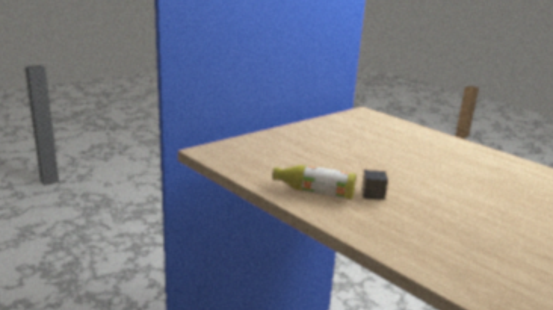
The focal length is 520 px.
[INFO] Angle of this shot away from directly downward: 68 degrees
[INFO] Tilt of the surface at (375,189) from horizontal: 90 degrees
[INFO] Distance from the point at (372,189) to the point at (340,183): 8 cm
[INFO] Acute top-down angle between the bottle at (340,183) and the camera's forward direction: 75 degrees
